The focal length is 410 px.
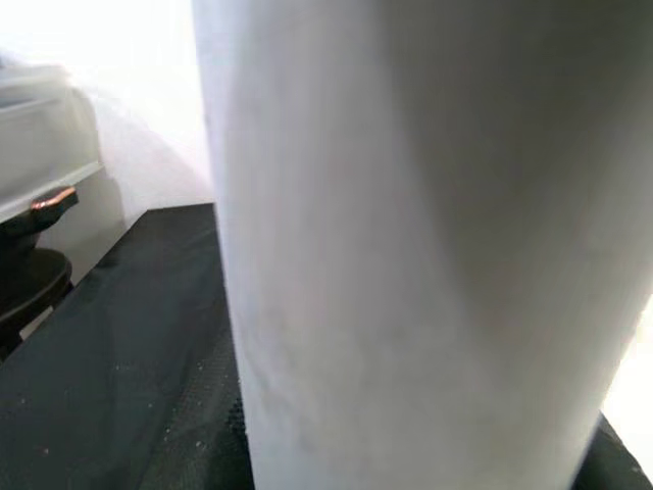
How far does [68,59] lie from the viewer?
496mm

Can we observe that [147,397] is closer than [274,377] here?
No

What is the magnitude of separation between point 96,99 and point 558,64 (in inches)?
23.70

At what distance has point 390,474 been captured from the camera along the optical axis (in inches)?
2.45

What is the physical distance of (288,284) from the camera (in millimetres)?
64

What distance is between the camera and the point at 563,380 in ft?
0.198

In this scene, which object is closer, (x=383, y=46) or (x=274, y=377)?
(x=383, y=46)

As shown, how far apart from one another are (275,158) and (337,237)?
2.2 centimetres

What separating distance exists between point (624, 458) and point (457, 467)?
0.031m

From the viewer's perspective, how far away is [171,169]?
1.896 feet

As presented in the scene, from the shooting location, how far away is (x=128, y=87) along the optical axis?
52.3cm

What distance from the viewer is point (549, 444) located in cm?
6.6

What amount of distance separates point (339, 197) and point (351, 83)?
1.4 cm

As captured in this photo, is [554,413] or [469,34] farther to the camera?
[554,413]

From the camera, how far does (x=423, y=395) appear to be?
5.4 cm

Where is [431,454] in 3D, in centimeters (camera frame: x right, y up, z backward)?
(1.5, -3.1, -6.0)

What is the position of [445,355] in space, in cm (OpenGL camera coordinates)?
(1.5, -1.4, -5.1)
